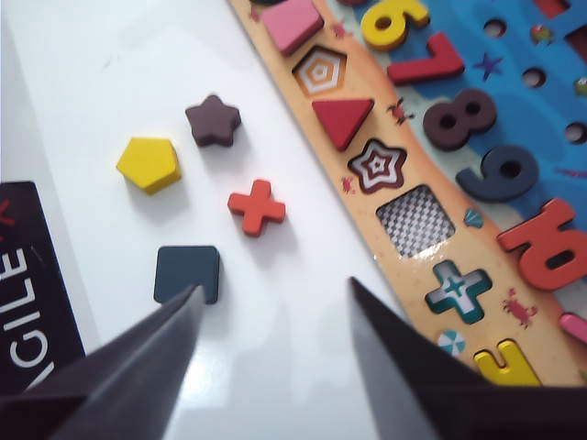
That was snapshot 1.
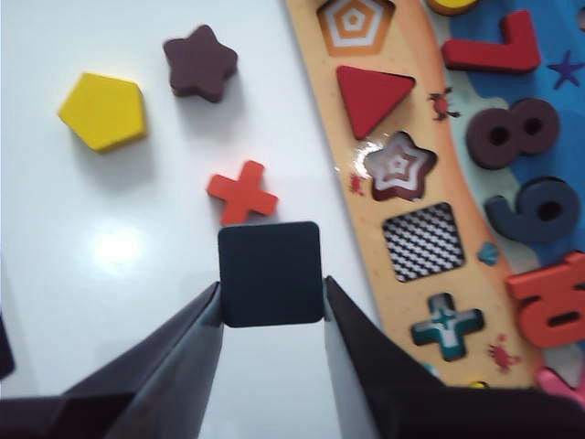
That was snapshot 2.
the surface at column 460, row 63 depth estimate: 7 inches
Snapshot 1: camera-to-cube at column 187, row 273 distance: 9 inches
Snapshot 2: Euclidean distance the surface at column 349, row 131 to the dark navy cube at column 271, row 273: 5 inches
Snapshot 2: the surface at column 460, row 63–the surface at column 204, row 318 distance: 6 inches
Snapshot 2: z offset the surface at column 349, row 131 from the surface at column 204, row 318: 4 inches
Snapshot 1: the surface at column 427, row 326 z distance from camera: 9 inches
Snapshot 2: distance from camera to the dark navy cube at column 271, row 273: 4 inches
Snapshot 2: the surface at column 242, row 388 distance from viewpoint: 8 inches
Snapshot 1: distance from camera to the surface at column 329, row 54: 10 inches
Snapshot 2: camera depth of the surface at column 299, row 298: 4 inches
